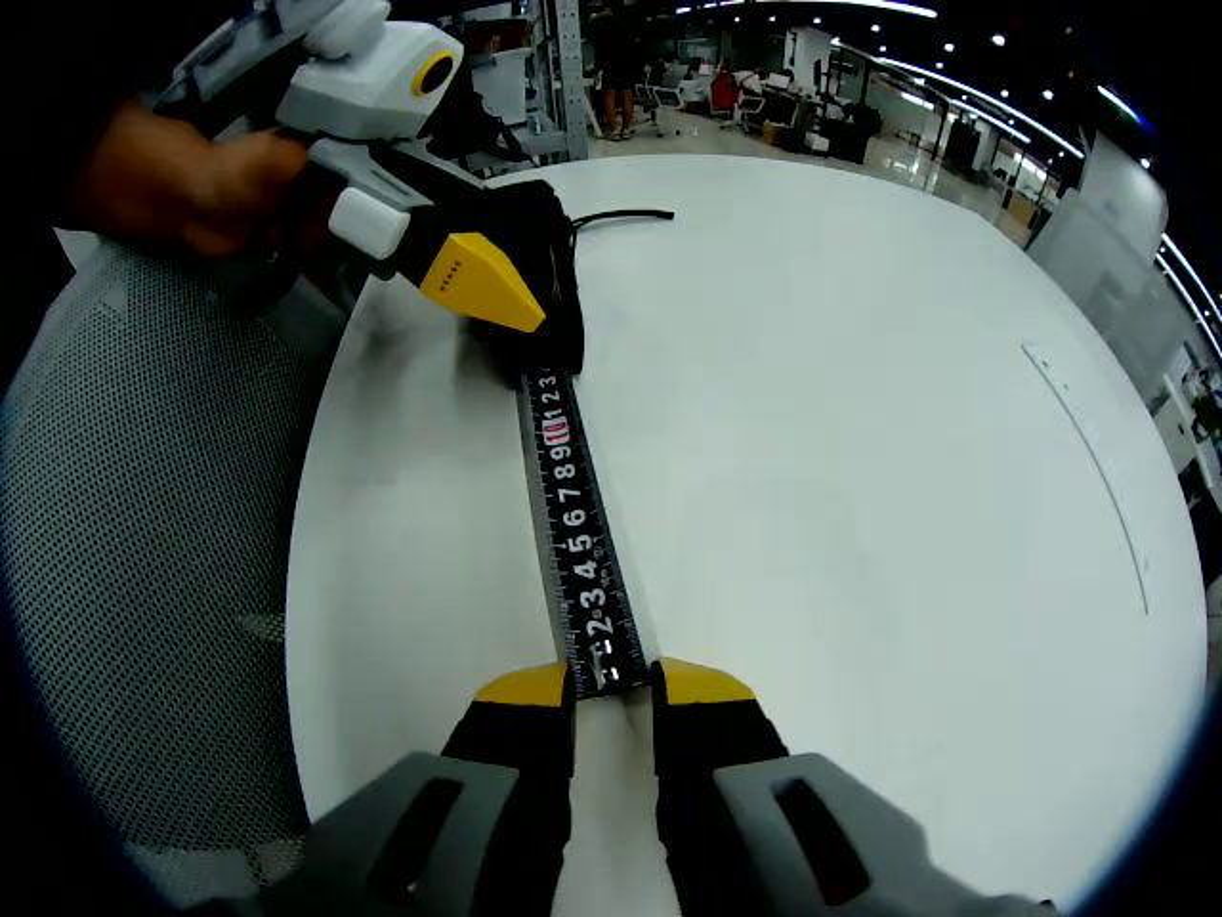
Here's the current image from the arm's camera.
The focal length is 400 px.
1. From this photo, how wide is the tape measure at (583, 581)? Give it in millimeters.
26
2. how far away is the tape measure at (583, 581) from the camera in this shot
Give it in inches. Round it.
5
